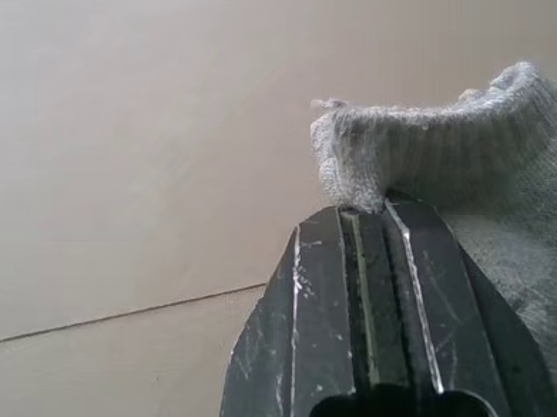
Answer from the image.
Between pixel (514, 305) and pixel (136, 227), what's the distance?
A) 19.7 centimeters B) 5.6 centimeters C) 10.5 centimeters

C

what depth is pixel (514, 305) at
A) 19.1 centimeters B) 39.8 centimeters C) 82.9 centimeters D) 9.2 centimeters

D

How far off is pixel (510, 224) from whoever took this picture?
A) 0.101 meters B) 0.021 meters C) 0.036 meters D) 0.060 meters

A

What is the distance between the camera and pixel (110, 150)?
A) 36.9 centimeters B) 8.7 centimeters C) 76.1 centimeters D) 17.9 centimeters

D

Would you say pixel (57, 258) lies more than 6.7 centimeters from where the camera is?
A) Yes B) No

A

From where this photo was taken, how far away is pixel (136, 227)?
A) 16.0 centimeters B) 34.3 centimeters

A

